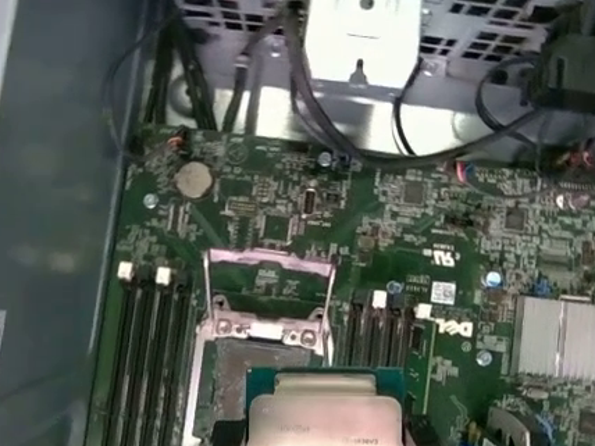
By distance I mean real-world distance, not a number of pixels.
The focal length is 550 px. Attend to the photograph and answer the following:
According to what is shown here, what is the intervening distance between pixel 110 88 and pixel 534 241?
0.792 feet

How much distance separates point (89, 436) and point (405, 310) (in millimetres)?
184

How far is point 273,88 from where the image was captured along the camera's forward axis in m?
0.331

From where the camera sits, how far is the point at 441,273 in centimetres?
30.7

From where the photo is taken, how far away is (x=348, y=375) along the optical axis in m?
0.163

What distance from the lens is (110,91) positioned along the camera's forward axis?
0.900ft

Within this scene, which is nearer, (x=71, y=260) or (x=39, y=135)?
(x=39, y=135)

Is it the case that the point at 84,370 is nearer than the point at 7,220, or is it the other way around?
the point at 7,220

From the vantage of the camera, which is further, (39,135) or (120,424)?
(120,424)

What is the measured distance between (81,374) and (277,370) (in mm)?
174

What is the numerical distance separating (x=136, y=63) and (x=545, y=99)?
0.710ft

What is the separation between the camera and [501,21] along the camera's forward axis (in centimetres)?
27.3

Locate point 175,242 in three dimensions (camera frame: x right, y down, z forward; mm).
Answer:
(-68, 11, 308)

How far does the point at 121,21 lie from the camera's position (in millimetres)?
282

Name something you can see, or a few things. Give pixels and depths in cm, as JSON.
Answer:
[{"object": "cpu cover", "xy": [270, 289], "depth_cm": 30.6}]

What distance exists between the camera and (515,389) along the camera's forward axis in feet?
0.990

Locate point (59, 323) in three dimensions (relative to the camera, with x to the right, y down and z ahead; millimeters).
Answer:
(-110, 46, 253)

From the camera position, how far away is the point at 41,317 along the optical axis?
9.21 inches
